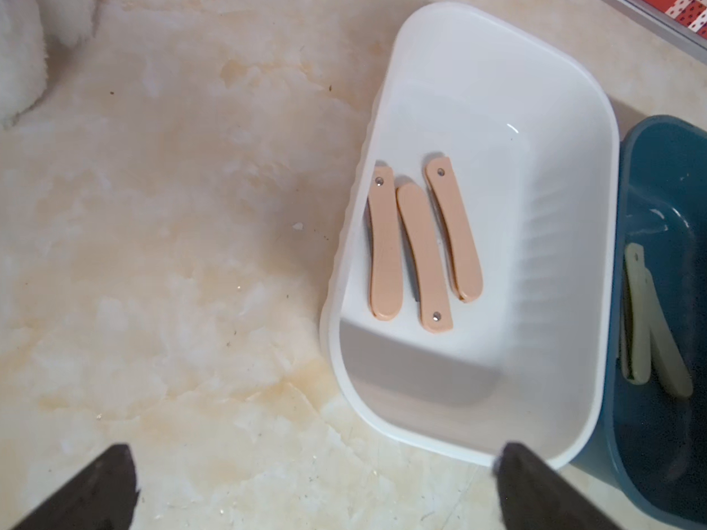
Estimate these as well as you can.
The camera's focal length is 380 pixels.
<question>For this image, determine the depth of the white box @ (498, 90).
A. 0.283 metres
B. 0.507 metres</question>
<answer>A</answer>
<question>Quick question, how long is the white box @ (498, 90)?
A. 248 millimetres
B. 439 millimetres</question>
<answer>A</answer>
